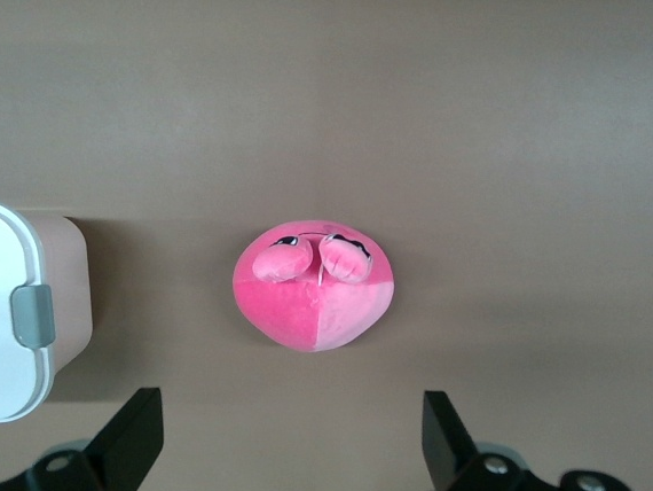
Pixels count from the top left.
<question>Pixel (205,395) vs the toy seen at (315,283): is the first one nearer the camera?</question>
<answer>no</answer>
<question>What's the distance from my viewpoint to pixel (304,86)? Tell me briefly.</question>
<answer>The camera is 56.3 cm from pixel (304,86).</answer>
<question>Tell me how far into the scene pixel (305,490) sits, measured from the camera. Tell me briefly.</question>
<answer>63.4 cm.</answer>
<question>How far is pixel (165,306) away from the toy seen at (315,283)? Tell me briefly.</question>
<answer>roughly 26.2 cm</answer>
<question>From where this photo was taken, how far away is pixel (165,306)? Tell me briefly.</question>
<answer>60.3 cm or so.</answer>
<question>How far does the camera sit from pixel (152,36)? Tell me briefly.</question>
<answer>55.8 cm.</answer>
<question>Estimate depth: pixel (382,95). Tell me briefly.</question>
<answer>Close to 56.3 cm.</answer>
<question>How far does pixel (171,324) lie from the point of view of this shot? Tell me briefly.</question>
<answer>Maybe 60.6 cm.</answer>
